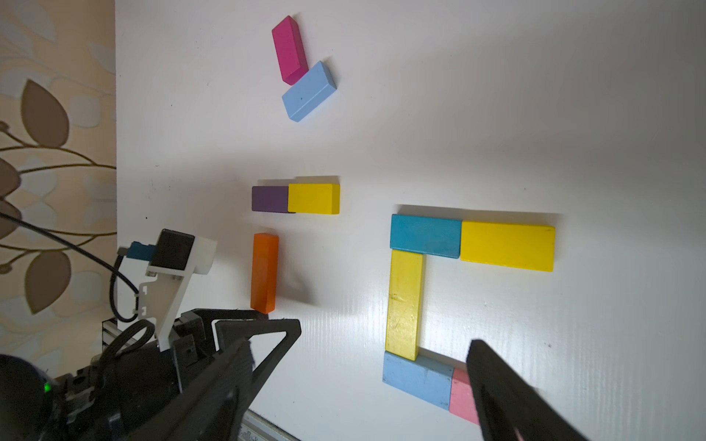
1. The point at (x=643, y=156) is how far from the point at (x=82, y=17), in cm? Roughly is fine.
Approximately 88 centimeters.
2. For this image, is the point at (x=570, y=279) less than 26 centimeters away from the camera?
Yes.
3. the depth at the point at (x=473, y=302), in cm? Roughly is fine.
Approximately 21 centimeters.
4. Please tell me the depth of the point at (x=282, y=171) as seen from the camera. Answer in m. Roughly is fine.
Approximately 0.30 meters.
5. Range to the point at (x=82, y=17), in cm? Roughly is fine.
Approximately 50 centimeters.
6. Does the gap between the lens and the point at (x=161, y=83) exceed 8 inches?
Yes.
